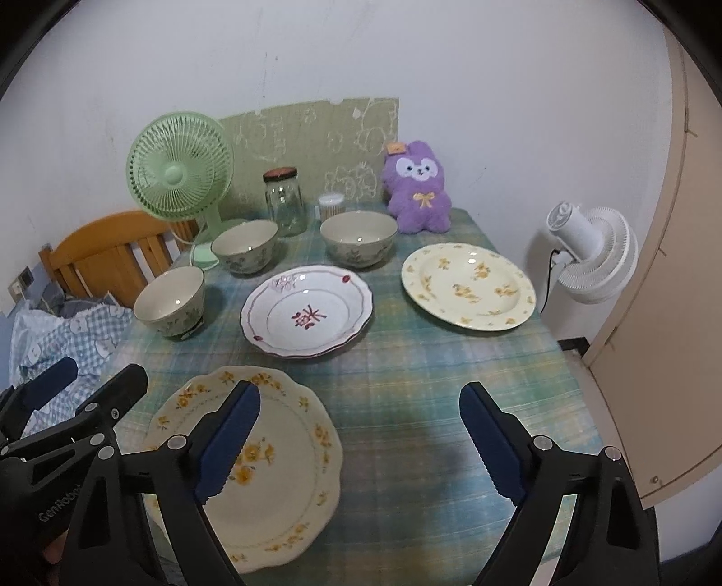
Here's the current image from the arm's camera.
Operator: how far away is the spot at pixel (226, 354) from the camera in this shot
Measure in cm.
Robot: About 34.5 cm from the camera.
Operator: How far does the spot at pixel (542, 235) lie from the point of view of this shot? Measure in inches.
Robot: That's 28.7 in.
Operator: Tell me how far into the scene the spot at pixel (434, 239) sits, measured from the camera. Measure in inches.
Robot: Somewhere near 21.5 in.
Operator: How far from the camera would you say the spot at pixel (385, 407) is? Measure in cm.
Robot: 28.5 cm from the camera.
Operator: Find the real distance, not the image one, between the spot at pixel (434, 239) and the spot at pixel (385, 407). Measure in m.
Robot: ~0.382 m
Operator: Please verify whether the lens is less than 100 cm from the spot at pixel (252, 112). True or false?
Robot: True.
